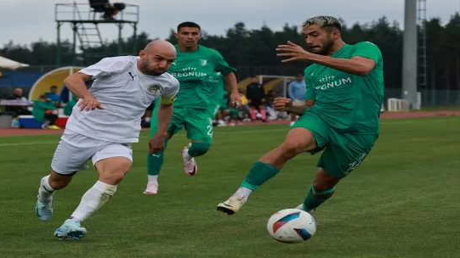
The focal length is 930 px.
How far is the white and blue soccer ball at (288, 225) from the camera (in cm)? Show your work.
Opposite edges: (266, 225), (316, 225)
Physical size ≈ 38.6 cm
Apparent size = 316 − 266 = 50 px
Distance from the camera = focal length × physical size / apparent size = 930 × 38.6 / 50 = 718.0 cm
